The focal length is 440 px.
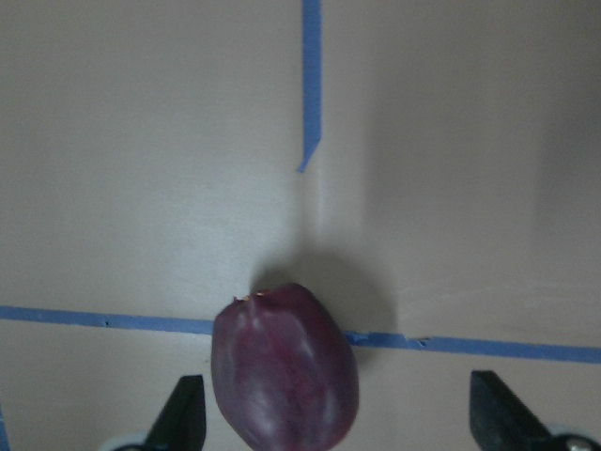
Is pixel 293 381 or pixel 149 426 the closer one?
pixel 293 381

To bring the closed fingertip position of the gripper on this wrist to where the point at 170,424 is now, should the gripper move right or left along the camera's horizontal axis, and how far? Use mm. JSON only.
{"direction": "left", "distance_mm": 46}

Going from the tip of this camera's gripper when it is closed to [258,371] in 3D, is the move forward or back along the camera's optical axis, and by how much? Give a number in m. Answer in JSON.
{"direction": "forward", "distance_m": 0.055}

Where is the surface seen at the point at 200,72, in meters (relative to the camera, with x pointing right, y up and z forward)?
(-0.055, 0.082, 0.234)

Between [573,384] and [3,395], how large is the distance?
0.384 m

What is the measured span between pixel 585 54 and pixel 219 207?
7.89 inches

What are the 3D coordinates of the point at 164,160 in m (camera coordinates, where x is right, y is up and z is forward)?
(-0.079, 0.037, 0.250)

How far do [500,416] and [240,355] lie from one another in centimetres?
13.1

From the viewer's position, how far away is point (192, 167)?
0.249m

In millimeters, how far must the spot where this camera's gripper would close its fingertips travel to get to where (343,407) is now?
59

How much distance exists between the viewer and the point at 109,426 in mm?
311

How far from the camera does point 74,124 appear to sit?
0.829 feet

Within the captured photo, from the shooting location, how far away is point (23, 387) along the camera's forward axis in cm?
31.4

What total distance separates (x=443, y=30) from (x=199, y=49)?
0.124 m

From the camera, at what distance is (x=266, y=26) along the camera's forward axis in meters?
0.222

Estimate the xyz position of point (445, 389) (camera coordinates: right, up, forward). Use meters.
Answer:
(0.086, -0.098, 0.262)

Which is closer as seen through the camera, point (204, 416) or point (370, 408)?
point (204, 416)

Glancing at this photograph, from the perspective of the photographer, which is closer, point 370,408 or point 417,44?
point 417,44

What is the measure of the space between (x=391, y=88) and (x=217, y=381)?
0.177 metres

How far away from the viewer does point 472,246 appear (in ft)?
0.777

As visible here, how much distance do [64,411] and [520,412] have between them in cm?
31.5

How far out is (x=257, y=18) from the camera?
0.222 m

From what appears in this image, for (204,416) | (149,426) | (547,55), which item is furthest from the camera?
(149,426)

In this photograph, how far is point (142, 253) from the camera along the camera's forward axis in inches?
10.59

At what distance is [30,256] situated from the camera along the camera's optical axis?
0.926ft

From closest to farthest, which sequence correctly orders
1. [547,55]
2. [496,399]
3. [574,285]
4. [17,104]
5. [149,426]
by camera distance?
[496,399] → [547,55] → [574,285] → [17,104] → [149,426]

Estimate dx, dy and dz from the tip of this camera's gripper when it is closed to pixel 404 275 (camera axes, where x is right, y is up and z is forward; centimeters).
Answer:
(4.6, 2.9, 8.7)
